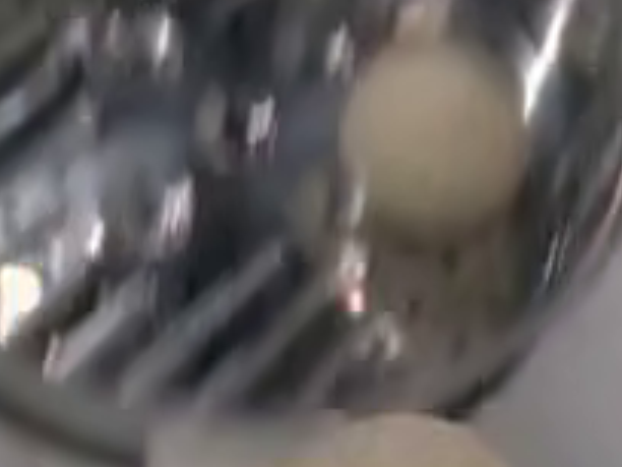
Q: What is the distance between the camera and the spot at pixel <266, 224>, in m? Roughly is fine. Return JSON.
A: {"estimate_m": 0.40}
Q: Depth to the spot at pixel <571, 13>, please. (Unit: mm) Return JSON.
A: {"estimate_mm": 400}
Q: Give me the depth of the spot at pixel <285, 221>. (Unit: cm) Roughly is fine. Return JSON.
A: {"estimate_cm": 40}
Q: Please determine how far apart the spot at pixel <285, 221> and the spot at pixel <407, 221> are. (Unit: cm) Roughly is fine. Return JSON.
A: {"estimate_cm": 5}
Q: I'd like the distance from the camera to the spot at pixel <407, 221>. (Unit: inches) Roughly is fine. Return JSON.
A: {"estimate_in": 16}
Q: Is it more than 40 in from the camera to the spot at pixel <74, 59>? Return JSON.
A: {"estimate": false}
